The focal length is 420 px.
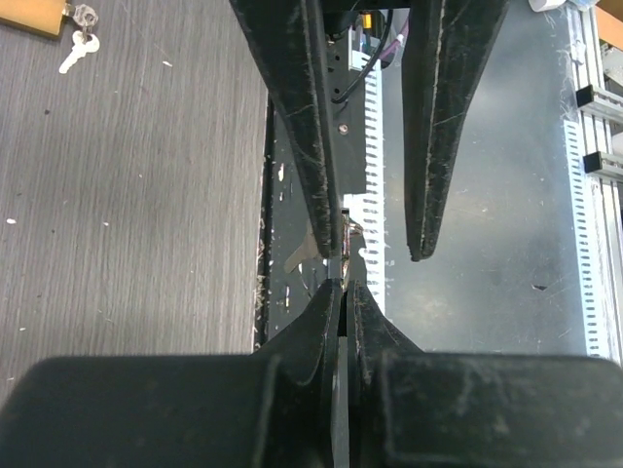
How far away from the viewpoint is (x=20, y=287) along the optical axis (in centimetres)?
32.9

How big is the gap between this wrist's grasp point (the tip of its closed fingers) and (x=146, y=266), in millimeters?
261

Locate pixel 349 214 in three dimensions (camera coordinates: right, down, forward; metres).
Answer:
(0.038, -0.019, 0.411)

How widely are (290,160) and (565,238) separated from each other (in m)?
0.429

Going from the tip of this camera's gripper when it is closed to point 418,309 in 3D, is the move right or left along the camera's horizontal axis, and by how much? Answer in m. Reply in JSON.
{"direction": "right", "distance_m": 0.109}

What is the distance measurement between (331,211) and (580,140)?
0.701 m

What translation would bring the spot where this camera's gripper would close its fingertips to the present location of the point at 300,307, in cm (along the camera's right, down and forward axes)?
(-2.0, 5.2, 26.1)

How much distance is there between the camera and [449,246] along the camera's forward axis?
1.622ft

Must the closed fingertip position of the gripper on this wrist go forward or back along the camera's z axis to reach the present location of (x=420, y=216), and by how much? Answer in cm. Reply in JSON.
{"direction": "back", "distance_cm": 4.3}

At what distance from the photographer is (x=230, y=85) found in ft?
1.384

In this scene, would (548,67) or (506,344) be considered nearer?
(506,344)

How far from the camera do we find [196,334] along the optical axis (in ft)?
1.213

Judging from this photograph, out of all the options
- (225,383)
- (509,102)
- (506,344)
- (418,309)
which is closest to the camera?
(225,383)

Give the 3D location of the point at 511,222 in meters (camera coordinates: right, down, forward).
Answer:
(0.270, -0.015, 0.544)

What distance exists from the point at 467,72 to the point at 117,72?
37.5cm

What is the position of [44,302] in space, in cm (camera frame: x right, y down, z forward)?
(-20.0, 5.2, 33.3)

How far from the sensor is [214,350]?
0.373 meters

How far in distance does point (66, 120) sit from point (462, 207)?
1.388ft

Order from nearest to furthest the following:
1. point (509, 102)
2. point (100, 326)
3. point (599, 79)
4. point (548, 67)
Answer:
point (100, 326) → point (509, 102) → point (548, 67) → point (599, 79)

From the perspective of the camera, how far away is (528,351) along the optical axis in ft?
1.696

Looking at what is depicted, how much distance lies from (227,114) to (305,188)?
0.337m

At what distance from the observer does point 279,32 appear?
8.5 centimetres

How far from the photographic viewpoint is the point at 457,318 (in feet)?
1.575

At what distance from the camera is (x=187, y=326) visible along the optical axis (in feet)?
1.208

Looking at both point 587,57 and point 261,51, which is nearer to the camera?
point 261,51

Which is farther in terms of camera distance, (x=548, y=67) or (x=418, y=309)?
(x=548, y=67)

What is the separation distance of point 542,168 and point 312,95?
61.0cm
